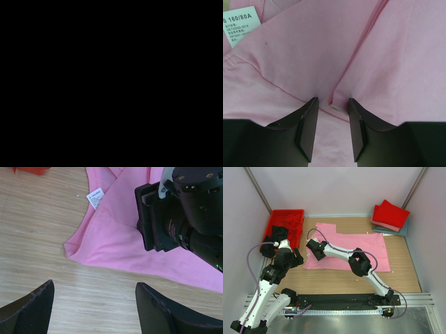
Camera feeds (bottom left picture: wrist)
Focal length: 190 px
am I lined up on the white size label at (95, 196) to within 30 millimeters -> No
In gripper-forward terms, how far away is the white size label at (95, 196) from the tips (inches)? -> 9.0
